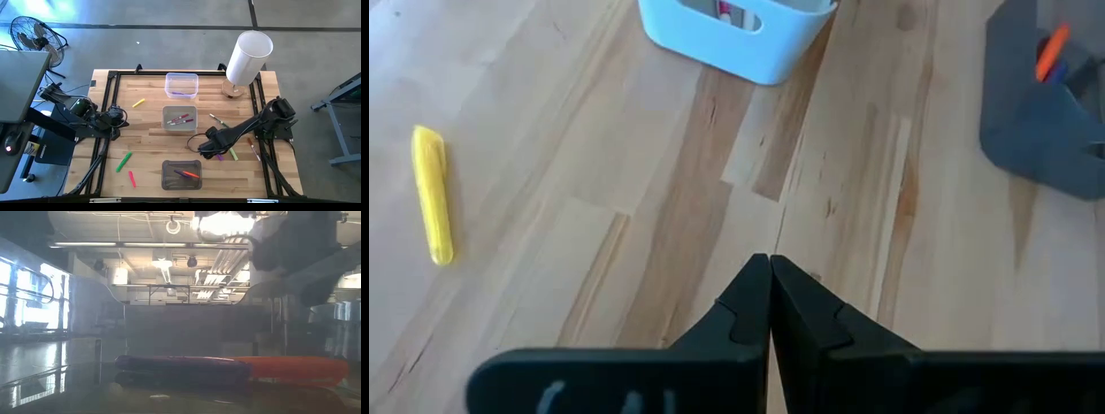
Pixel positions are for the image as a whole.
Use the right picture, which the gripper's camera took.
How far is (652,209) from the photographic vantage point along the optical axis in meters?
0.247

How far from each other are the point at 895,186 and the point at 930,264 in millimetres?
63

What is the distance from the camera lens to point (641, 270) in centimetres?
23.3

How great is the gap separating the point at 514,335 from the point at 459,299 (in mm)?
38

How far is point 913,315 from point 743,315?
22.9cm

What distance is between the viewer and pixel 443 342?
0.664 feet

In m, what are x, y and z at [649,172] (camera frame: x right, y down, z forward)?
(-0.062, -0.026, 0.254)

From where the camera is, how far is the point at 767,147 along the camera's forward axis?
0.276 m

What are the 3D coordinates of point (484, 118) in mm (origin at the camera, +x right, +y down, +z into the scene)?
(-170, -61, 245)

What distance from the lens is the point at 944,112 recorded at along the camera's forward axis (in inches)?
12.53

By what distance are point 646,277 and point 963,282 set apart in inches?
8.87

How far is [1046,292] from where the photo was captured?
28.1cm

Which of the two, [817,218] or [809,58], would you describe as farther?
[809,58]

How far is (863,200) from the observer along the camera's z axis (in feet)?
0.909

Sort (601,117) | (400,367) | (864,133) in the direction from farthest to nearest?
1. (864,133)
2. (601,117)
3. (400,367)

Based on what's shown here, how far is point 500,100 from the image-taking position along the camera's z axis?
251 millimetres

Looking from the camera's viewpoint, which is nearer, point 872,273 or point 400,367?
point 400,367
